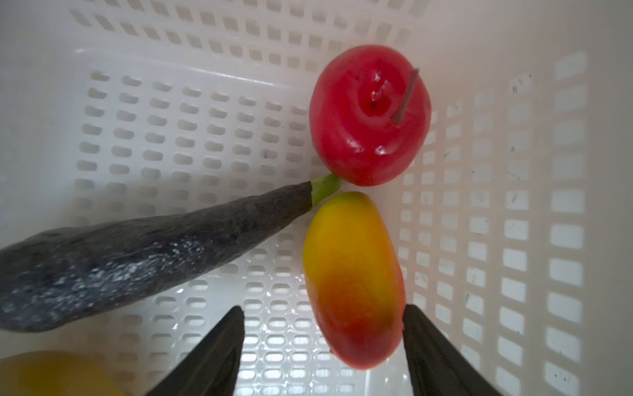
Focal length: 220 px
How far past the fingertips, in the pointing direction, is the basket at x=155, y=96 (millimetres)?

77 millimetres

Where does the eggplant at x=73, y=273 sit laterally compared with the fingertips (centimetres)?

left 9.7 centimetres

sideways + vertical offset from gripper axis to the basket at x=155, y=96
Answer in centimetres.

left 9.6 centimetres and up 7.6 centimetres

